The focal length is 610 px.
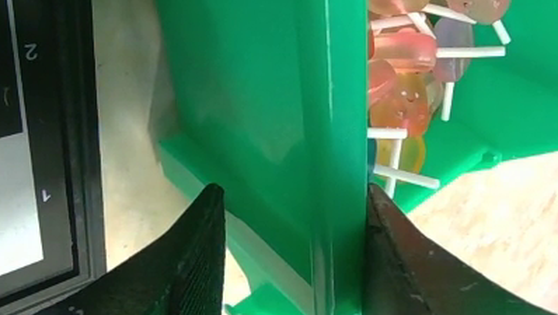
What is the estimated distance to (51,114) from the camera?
5.09 inches

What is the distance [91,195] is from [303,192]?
0.057m

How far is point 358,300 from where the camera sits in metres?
0.131

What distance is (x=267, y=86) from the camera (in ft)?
0.376

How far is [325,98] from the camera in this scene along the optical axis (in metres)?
0.098

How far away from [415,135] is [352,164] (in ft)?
0.322

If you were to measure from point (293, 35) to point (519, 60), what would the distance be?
128mm

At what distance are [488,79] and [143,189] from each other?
0.124m

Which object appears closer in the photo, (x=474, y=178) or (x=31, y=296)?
(x=31, y=296)

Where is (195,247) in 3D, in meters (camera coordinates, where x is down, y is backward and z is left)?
(0.015, -0.102, 0.014)

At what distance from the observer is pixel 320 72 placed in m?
0.095

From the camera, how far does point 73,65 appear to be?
0.127 m

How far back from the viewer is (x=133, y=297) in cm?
8.1

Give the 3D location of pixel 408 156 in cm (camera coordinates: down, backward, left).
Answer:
(-0.1, -20.5, -4.4)

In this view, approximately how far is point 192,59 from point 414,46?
6.8 centimetres

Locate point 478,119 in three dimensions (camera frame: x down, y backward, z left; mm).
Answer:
(-14, -220, -74)

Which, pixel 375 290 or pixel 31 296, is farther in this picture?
pixel 31 296

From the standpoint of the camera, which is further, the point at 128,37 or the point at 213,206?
the point at 128,37

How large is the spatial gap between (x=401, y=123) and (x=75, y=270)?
10.4 centimetres

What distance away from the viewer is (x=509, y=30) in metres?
0.195

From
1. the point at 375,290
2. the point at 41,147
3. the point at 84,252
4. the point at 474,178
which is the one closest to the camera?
the point at 375,290

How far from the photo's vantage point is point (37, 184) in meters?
0.135

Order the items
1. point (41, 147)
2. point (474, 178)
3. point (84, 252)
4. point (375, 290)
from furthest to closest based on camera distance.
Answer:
point (474, 178) → point (84, 252) → point (41, 147) → point (375, 290)
